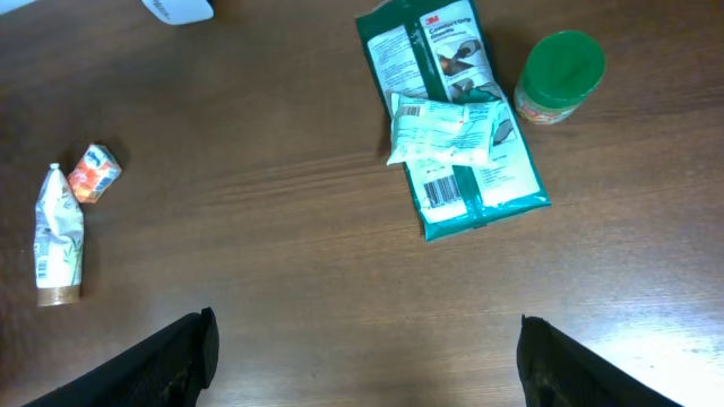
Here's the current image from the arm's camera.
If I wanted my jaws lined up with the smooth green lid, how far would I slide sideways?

Right by 18.8 cm

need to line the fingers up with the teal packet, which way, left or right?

Right

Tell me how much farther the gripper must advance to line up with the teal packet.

41.9 cm

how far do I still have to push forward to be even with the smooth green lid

28.9 cm

